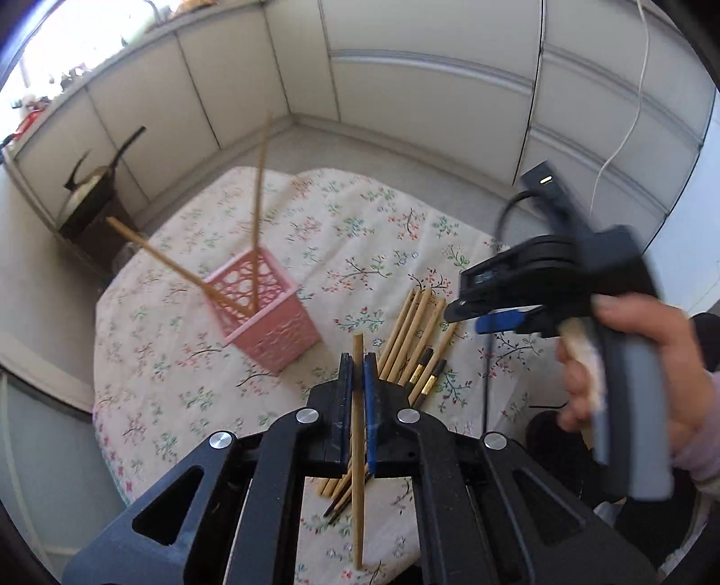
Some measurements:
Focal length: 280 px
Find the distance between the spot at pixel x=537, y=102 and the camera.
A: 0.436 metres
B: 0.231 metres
A
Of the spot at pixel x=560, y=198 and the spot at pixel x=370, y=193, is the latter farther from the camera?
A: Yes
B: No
A
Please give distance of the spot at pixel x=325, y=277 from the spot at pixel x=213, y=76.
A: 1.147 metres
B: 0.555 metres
A
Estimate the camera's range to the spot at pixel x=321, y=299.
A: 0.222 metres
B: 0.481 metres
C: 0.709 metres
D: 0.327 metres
D
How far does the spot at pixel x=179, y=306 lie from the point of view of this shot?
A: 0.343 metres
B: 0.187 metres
A
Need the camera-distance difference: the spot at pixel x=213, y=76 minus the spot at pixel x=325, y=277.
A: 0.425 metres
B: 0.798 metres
A
